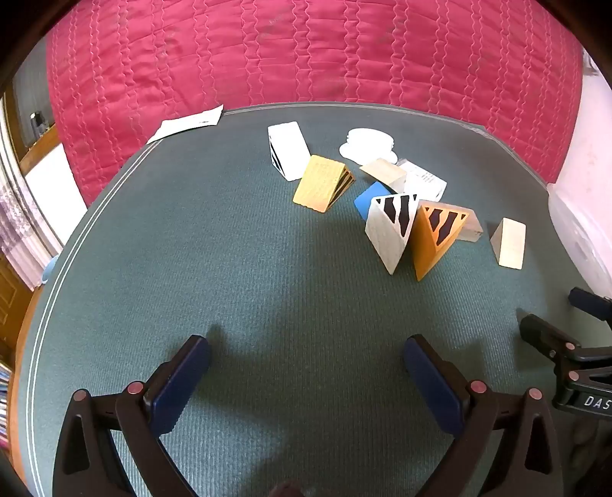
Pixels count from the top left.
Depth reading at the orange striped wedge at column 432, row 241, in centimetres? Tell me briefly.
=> 12.0 centimetres, roughly.
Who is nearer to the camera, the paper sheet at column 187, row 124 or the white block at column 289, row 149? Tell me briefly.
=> The white block is nearer.
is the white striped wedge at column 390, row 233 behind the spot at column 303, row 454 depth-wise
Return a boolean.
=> true
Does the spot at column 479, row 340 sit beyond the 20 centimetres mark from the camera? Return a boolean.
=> false
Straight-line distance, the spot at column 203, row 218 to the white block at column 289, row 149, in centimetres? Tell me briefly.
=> It comes to 10.1 centimetres.
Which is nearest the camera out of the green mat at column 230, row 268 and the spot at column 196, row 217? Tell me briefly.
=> The green mat at column 230, row 268, it seems.
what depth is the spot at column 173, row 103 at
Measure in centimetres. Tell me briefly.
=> It's 36.5 centimetres away.
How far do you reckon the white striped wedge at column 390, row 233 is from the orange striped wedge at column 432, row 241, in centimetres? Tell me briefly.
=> Somewhere around 2.5 centimetres.
